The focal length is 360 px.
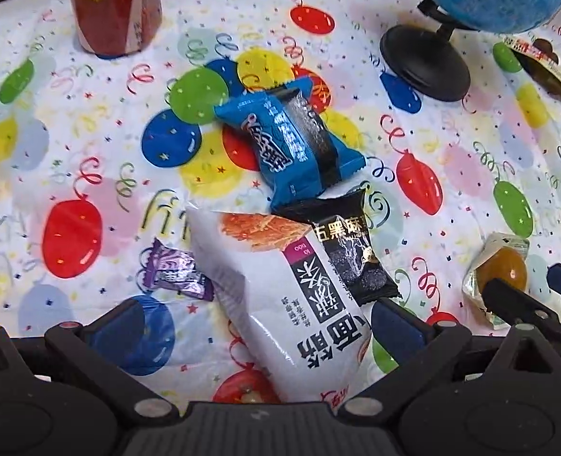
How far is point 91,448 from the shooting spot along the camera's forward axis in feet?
0.149

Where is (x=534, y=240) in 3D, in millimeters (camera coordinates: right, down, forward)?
(216, 12, 249)

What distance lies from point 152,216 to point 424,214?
178 millimetres

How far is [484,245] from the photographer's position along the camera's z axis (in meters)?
0.237

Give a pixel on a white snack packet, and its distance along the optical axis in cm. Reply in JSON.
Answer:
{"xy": [287, 295], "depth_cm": 15.7}

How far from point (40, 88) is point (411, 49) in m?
0.323

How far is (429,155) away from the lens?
256 mm

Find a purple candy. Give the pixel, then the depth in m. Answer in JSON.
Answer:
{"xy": [177, 275], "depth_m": 0.193}

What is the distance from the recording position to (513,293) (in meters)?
0.171

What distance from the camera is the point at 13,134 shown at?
0.205 metres

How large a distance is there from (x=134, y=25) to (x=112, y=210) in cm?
14.5

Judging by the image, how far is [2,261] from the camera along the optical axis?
0.573 ft

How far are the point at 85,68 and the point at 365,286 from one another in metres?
0.260

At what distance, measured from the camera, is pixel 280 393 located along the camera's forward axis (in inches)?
5.81

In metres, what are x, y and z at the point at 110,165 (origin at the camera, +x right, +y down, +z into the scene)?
(-0.109, -0.040, 0.210)

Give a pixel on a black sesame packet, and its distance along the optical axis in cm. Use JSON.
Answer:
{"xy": [353, 251], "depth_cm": 18.7}

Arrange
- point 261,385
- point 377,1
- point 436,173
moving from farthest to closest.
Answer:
point 377,1 > point 436,173 > point 261,385

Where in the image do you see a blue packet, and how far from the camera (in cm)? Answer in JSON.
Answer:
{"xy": [287, 146], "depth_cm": 20.0}

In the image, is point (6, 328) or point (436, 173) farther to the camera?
point (436, 173)

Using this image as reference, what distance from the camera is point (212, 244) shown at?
6.41 inches
